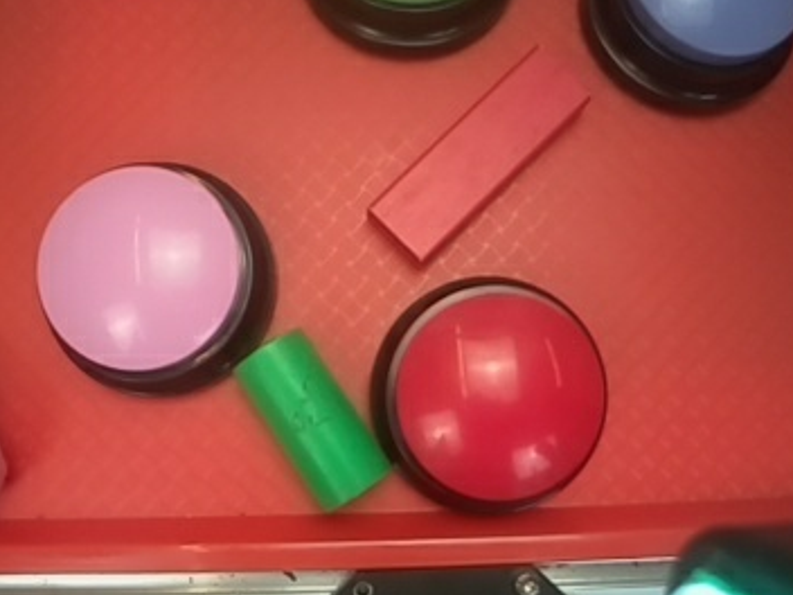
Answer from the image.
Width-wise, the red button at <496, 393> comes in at 3.3 inches.
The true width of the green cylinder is 1.2 inches.
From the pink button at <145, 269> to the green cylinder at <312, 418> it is 3.0 inches.
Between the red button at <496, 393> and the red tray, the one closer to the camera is the red button.
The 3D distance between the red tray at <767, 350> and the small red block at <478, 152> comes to 5.4 inches.
